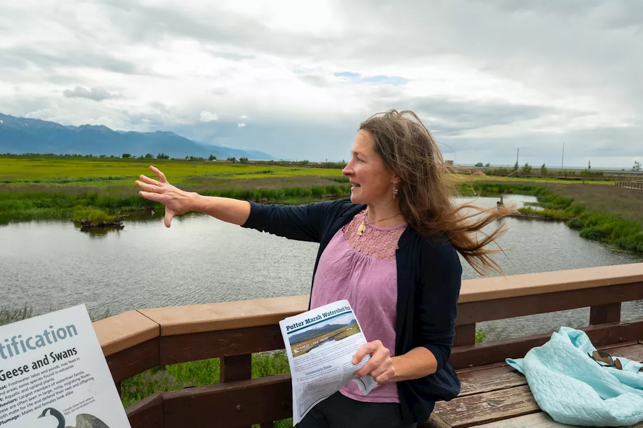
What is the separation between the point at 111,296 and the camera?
56.0 ft

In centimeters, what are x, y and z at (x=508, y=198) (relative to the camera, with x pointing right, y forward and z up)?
(1970, 4781, 164)

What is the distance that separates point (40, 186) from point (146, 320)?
43.3 meters

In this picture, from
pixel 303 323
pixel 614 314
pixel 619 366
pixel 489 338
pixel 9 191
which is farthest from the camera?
pixel 9 191

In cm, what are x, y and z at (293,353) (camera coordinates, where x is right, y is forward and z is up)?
(-7, 120, -36)

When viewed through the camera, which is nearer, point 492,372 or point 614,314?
point 492,372

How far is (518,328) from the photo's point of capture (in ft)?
38.3

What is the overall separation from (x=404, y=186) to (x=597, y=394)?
1.06m

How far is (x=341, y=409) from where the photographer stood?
4.69 ft

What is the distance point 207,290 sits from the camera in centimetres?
1734

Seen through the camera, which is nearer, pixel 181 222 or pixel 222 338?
pixel 222 338

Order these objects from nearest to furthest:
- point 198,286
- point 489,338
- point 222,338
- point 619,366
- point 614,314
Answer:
point 222,338
point 619,366
point 614,314
point 489,338
point 198,286

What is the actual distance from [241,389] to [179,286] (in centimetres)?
1743

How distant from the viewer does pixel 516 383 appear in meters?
1.92

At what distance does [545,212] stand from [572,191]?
10474 millimetres

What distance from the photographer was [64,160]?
61.6m

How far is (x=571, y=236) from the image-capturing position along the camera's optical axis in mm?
25402

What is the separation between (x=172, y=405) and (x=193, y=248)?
25339 mm

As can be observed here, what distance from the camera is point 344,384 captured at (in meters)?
1.28

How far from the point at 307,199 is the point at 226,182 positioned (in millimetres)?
8801

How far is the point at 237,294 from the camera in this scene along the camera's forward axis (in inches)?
646

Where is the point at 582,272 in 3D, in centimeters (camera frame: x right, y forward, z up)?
(133, 231, -30)

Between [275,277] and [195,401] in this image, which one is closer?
[195,401]
